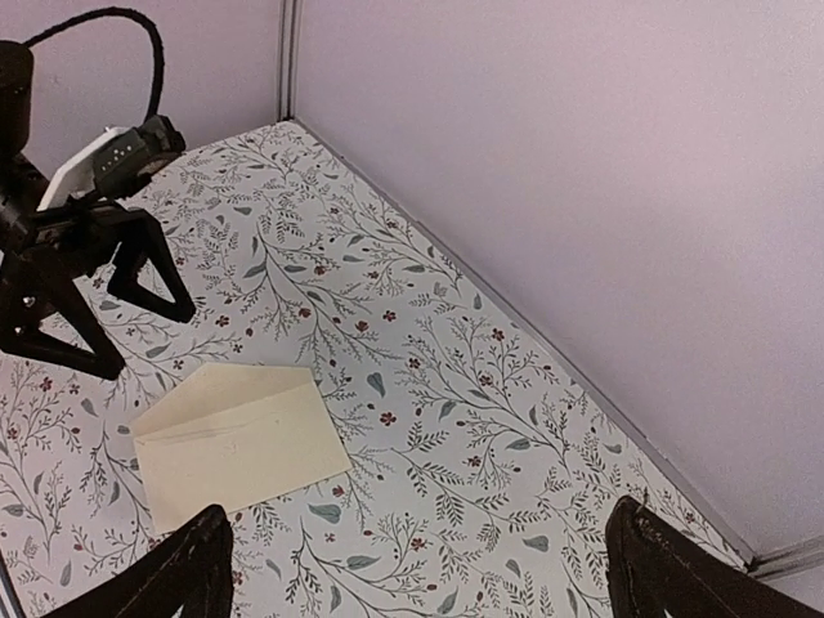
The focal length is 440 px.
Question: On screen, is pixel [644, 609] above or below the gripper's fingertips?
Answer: below

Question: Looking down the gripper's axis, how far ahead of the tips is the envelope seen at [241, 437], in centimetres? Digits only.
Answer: 26.2

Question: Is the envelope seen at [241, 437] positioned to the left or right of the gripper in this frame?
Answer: left

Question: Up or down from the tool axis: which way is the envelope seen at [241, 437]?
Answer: down

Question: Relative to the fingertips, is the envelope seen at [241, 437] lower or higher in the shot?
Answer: higher

